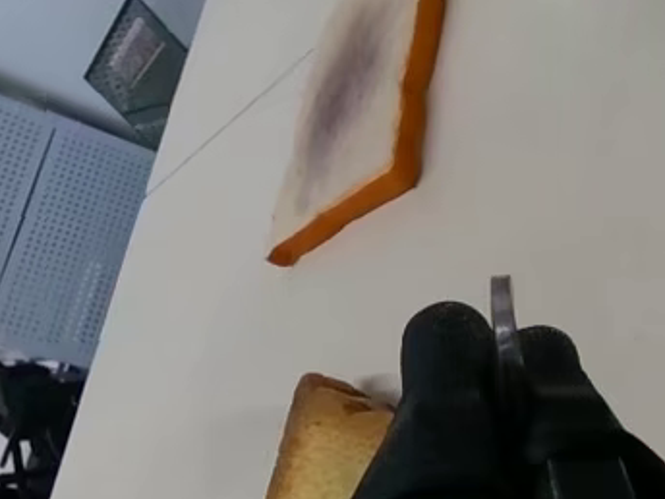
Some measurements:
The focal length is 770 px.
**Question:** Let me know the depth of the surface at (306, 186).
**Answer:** Its depth is about 32.7 cm.

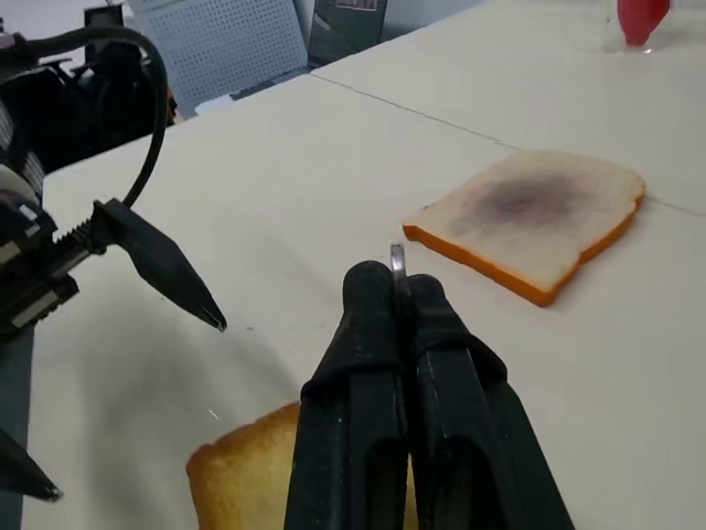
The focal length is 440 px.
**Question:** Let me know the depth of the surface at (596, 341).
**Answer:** Its depth is about 20.4 cm.

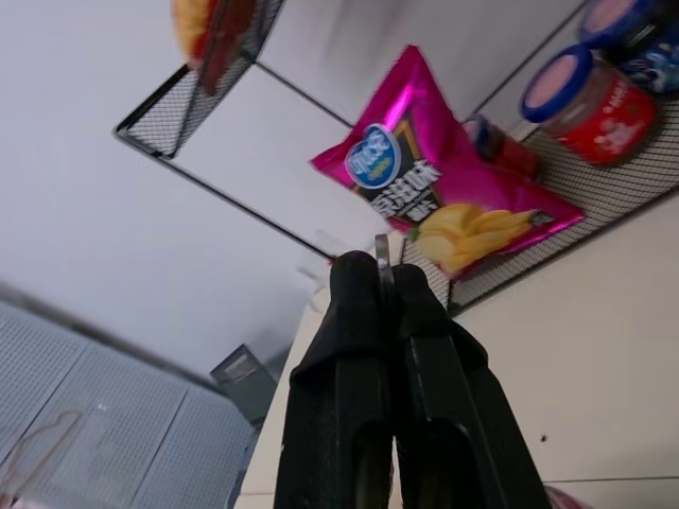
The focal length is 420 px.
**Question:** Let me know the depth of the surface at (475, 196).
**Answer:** Its depth is about 32.2 cm.

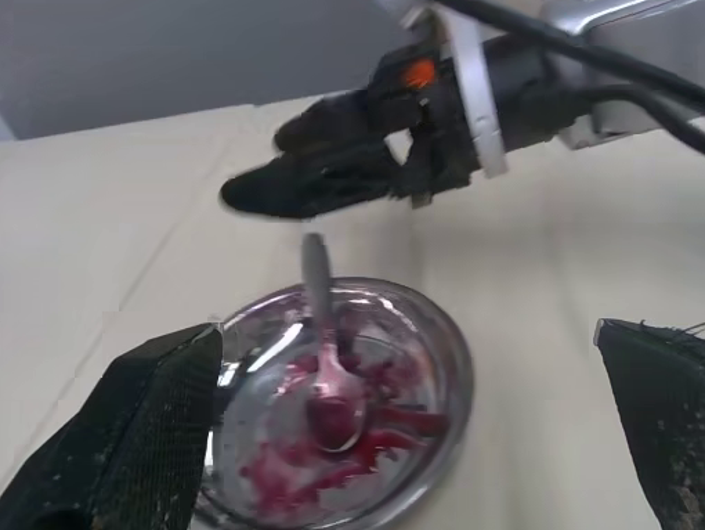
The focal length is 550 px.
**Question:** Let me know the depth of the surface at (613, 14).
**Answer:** Its depth is about 18.9 cm.

